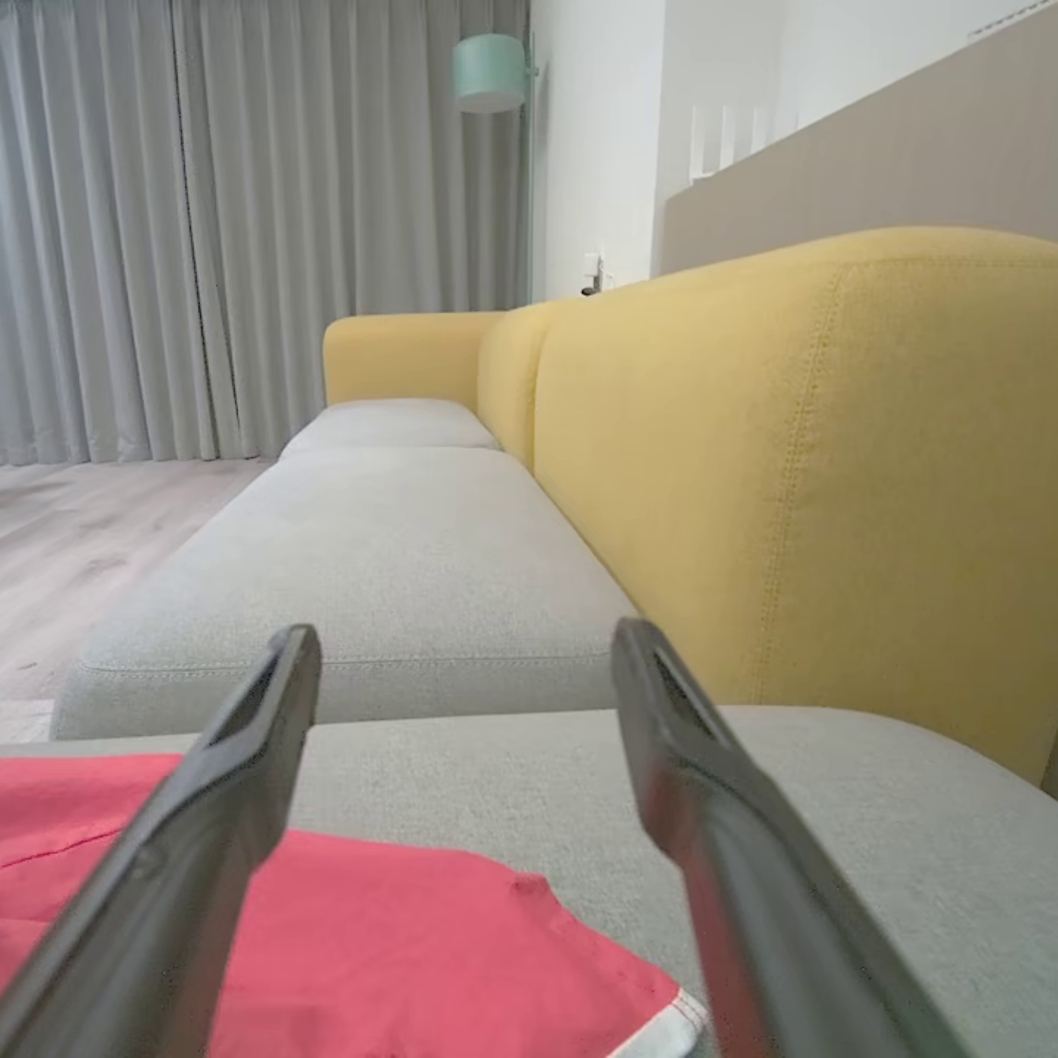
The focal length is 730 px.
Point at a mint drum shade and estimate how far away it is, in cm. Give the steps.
Location: (491, 56)
Edge pixels: (453, 73), (528, 73)
Size in the image = 528 − 453 = 75 px
Physical size ≈ 28.6 cm
Distance from the camera = focal length × physical size / size in the image = 730 × 28.6 / 75 = 278.4 cm
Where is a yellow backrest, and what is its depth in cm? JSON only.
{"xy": [838, 409], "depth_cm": 51.8}
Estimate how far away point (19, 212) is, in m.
3.24
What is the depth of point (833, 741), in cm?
43.9
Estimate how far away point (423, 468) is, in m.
1.29
